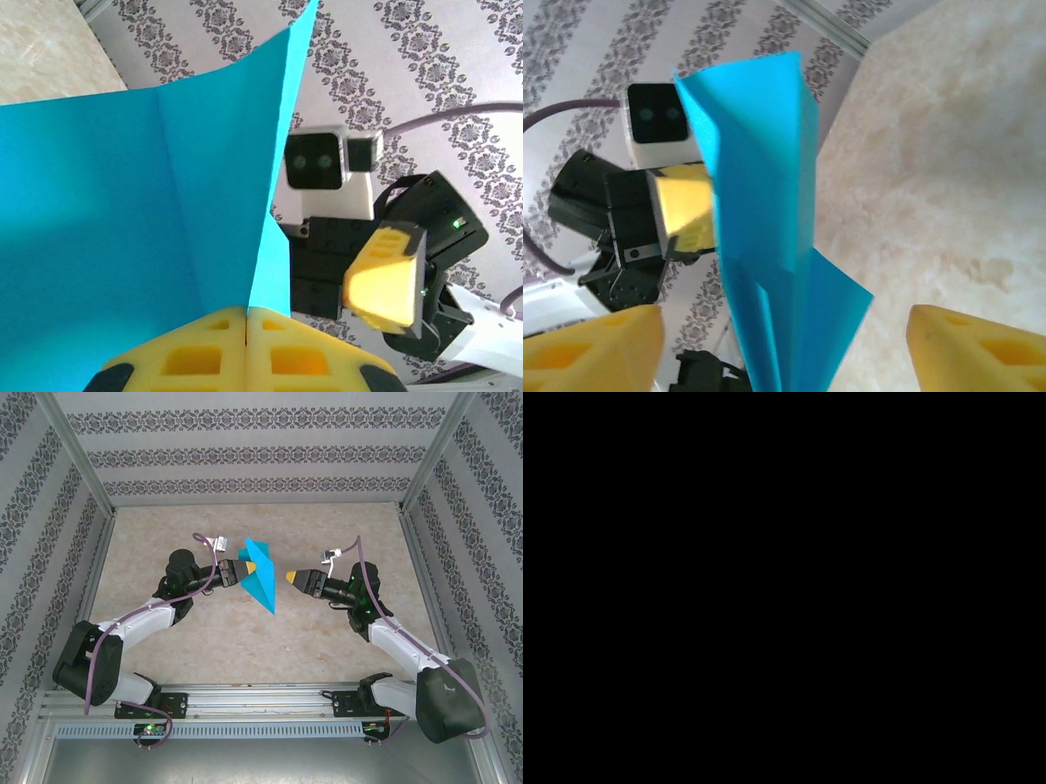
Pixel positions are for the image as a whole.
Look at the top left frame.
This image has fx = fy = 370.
The distance between the lens and the spot at (418, 118) is 652mm.
The spot at (216, 369) lies at roughly 72mm from the camera.
From the lens, the spot at (257, 342) is about 72mm away.
The camera is separated from the spot at (305, 155) by 250mm.
